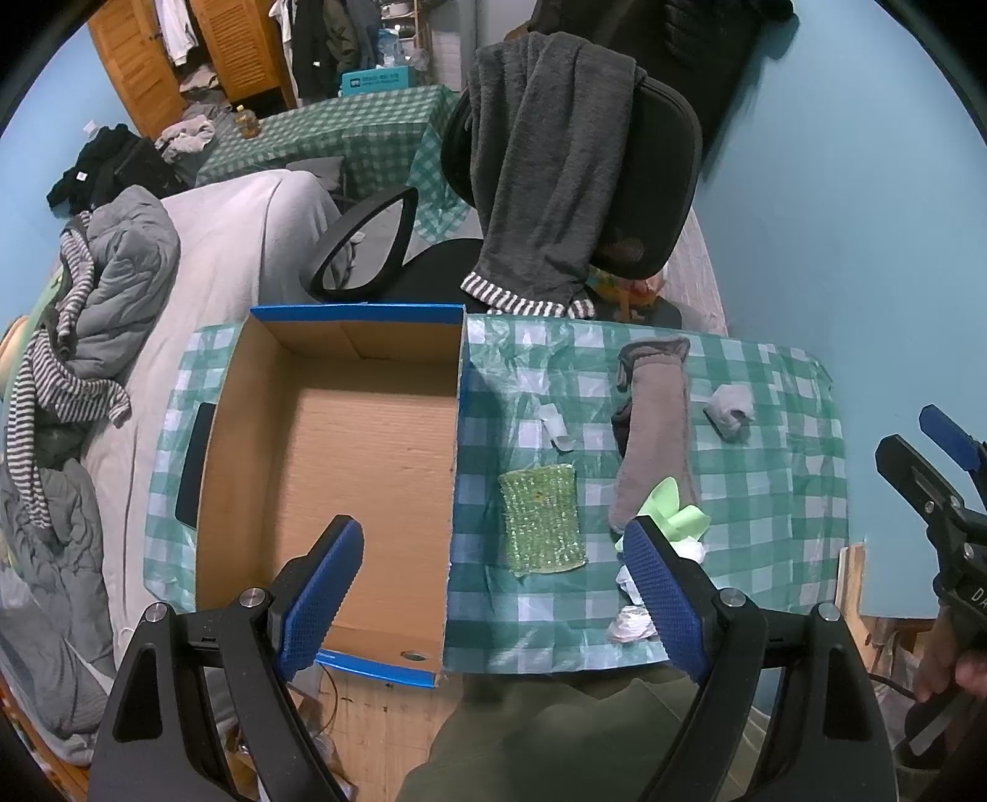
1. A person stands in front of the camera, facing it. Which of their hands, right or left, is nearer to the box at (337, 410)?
right
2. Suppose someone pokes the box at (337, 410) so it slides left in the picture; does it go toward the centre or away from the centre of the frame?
away from the centre
